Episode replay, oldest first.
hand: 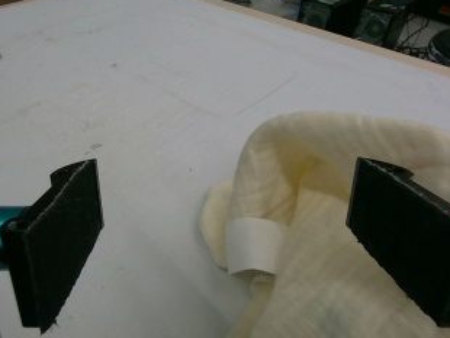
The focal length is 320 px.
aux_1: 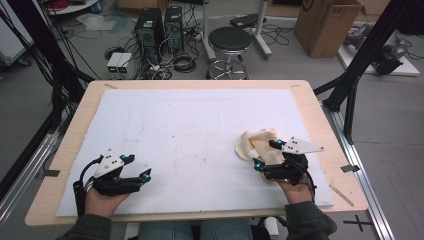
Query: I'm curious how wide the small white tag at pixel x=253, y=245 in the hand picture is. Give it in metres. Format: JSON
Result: {"estimate_m": 0.028}
